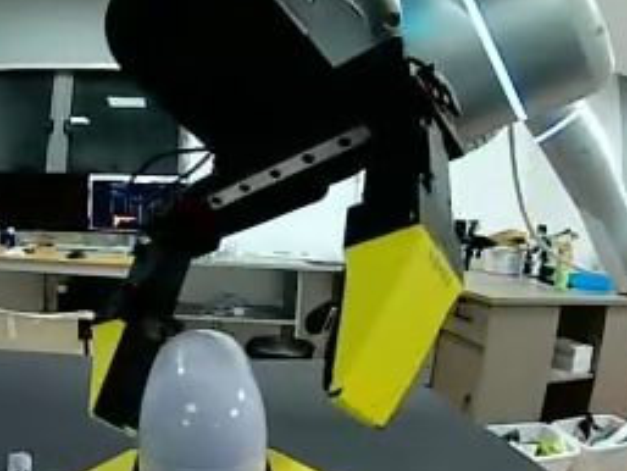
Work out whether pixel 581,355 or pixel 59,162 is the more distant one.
Pixel 59,162.

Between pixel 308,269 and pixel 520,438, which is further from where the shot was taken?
That's pixel 308,269.

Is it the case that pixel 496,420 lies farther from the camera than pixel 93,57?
No.

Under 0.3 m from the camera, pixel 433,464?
No.

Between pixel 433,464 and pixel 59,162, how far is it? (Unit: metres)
That's roughly 2.8 m.

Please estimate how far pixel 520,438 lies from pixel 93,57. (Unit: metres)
roughly 2.9 m

